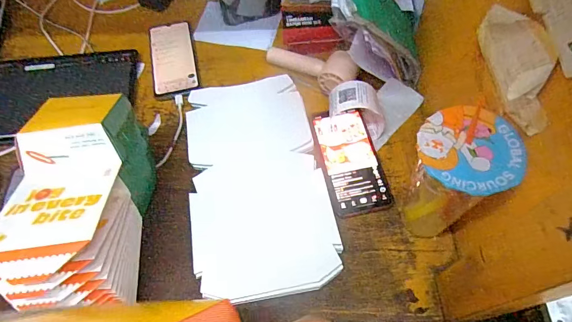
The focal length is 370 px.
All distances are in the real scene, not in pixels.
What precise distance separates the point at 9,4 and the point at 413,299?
2.703 feet

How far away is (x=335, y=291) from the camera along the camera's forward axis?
446mm

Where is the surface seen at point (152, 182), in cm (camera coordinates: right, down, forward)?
(-18.1, 2.9, 49.9)

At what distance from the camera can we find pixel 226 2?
624mm

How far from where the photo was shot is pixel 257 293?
438 millimetres

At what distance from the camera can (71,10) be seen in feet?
2.26

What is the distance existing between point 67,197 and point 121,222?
0.06 meters

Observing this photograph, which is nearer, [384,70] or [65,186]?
[65,186]

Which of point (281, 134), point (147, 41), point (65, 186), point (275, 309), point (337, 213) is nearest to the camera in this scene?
point (65, 186)

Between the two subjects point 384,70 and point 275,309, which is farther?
point 384,70

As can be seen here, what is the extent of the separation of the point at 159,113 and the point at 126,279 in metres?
0.27

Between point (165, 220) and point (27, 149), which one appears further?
point (165, 220)

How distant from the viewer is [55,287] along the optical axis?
0.34 meters

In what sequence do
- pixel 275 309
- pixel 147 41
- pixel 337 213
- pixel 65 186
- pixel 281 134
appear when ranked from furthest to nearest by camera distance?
pixel 147 41, pixel 281 134, pixel 337 213, pixel 275 309, pixel 65 186

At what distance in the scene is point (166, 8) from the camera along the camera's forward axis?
0.72 m

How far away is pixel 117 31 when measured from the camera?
26.78 inches

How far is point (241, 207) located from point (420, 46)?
0.36 meters

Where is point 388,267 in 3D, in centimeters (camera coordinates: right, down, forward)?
(12.6, 13.0, 45.2)

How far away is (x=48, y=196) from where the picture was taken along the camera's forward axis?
0.38m

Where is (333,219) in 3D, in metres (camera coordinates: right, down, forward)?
(0.062, 0.076, 0.473)

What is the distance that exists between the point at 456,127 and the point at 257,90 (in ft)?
1.09

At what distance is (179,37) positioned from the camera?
0.64 meters

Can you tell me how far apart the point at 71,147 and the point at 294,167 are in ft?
0.90
